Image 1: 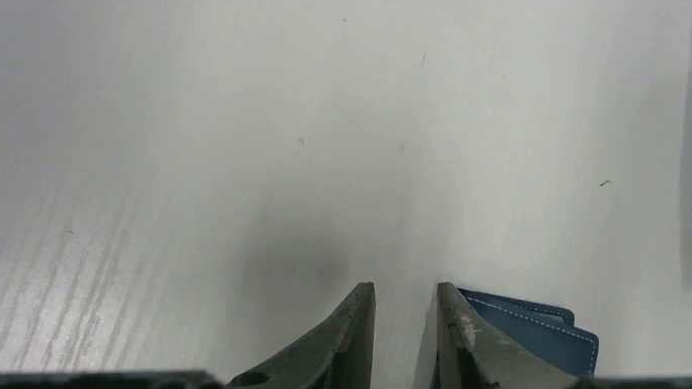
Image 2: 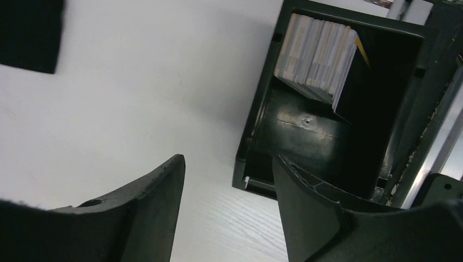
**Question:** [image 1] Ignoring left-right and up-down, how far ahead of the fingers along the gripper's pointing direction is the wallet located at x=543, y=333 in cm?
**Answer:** 1.6 cm.

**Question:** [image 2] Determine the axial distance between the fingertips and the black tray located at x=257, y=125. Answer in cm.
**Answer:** 5.5 cm in the pointing direction.

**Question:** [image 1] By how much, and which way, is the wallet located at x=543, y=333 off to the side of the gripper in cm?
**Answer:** 6.5 cm to the right, roughly.

